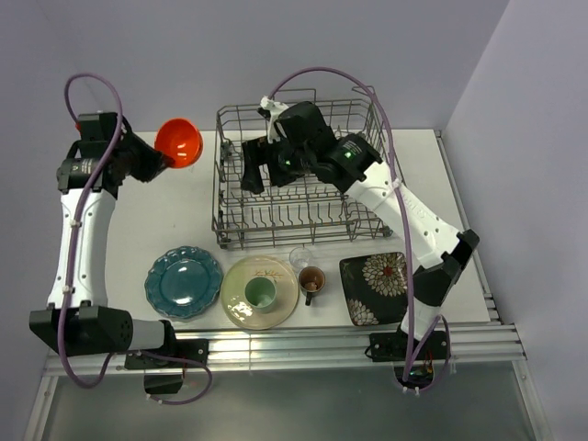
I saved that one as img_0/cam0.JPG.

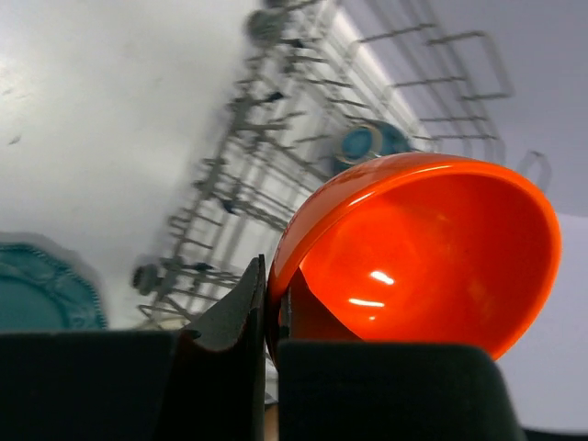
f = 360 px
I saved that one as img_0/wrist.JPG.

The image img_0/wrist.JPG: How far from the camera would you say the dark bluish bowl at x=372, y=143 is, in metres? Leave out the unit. 0.473
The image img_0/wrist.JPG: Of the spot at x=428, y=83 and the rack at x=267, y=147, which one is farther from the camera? spot at x=428, y=83
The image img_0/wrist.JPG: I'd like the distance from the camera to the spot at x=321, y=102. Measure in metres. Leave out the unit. 0.537
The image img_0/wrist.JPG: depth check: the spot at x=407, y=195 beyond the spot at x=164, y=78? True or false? False.
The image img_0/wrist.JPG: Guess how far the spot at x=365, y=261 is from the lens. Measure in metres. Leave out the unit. 0.173
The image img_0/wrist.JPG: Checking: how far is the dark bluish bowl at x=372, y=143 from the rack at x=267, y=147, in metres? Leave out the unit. 0.140
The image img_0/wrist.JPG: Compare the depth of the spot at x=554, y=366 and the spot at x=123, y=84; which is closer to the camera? spot at x=123, y=84
